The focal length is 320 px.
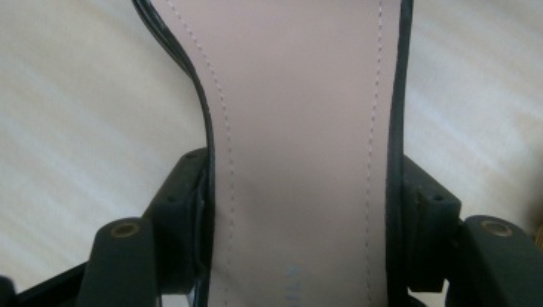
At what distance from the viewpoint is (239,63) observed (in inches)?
2.84

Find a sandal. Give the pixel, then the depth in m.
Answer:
(303, 117), 0.072 m

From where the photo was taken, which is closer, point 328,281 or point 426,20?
point 328,281

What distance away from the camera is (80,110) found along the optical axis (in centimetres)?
15.9

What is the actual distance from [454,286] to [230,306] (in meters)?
0.05

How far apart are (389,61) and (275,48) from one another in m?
0.03

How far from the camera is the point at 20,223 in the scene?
16.4cm

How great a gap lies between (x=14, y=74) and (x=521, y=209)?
25.6cm

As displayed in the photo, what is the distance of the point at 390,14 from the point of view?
0.223 feet

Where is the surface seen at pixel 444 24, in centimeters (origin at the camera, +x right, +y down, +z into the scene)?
(7.8, -5.8, 14.6)

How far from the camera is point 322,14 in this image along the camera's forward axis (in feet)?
0.23

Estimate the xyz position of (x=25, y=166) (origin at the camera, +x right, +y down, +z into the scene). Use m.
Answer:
(-0.128, 0.007, 0.162)

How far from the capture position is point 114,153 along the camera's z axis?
0.16 m

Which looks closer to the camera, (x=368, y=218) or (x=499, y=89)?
(x=368, y=218)

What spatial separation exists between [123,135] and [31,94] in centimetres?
5.4

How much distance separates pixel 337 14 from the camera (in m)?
0.07

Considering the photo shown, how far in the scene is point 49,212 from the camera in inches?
6.40
